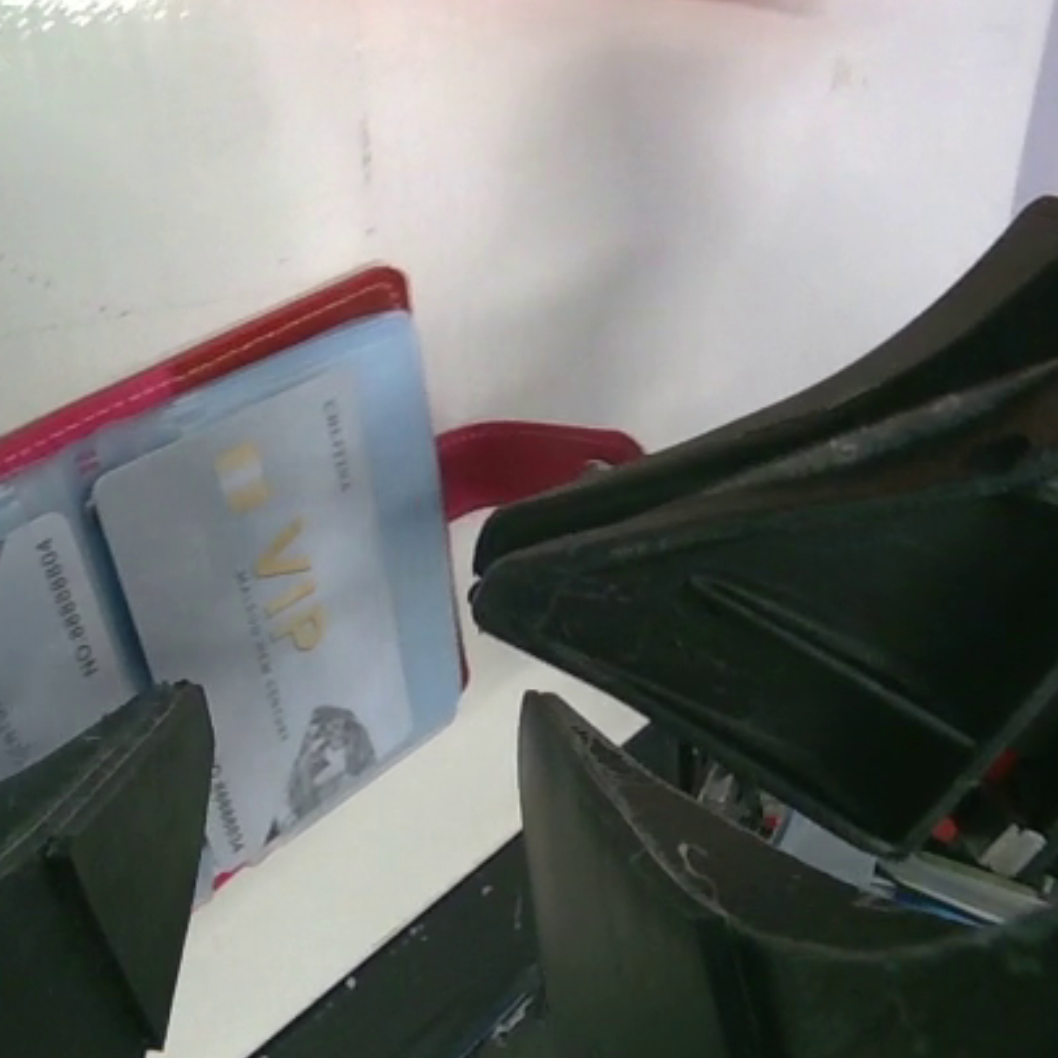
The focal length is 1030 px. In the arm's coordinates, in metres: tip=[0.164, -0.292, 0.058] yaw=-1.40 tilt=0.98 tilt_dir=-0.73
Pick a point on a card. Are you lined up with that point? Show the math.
Card: pixel (241, 529)
Where the gripper would land if lowered vertically: (171, 625)
Error right in the image ≈ 0.017 m
Error up in the image ≈ 0.013 m
Image right, in the arm's axes = (cos(yaw), sin(yaw)) = (cos(-1.40), sin(-1.40)) = (0.170, -0.985)
Image up, in the arm's axes = (-sin(yaw), cos(yaw)) = (0.985, 0.170)
Move = error right × image right + error up × image up = 0.017 × (0.170, -0.985) + 0.013 × (0.985, 0.170) = (0.016, -0.015) m
Target = tip + move = (0.164, -0.292) + (0.016, -0.015) = (0.180, -0.307) m
Distance to move = √(0.016² + (-0.015)²) = 0.022 m
Lined up (within 0.02 m)? 0.022 ≥ 0.02, so no
